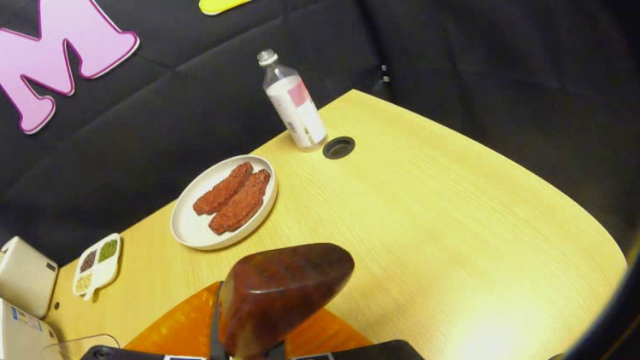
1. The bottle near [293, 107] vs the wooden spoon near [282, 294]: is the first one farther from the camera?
Yes.
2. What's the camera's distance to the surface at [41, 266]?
It's 38 cm away.
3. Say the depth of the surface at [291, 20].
59 cm or so.
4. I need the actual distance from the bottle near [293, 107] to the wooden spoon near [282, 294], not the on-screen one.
Just about 39 cm.
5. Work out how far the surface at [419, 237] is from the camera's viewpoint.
Depth: 29 cm.
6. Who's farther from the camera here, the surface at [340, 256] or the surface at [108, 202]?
The surface at [108, 202] is farther.
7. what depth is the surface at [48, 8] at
Roughly 25 cm from the viewpoint.
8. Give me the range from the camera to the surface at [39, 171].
Approximately 41 cm.
